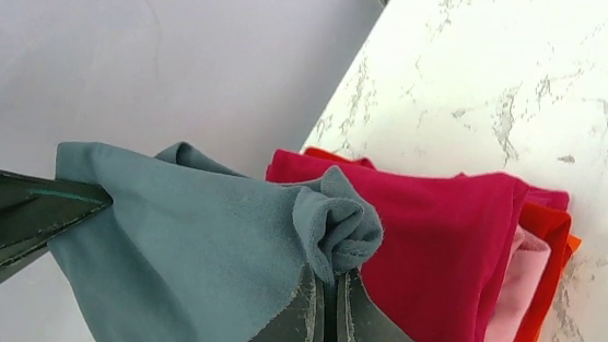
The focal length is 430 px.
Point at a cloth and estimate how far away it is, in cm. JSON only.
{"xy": [196, 255], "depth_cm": 20.0}
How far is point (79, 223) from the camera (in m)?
0.26
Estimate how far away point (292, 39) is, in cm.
52.0
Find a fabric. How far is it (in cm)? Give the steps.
Location: (532, 252)
Endpoints: (501, 290), (531, 299)
Size in the image = sqrt((531 - 501)^2 + (299 - 290)^2) = 31 px
Physical size: about 1.8 cm
Distance from the camera = focal length * physical size / size in the image = 430 * 1.8 / 31 = 25.0 cm
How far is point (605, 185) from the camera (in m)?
0.30
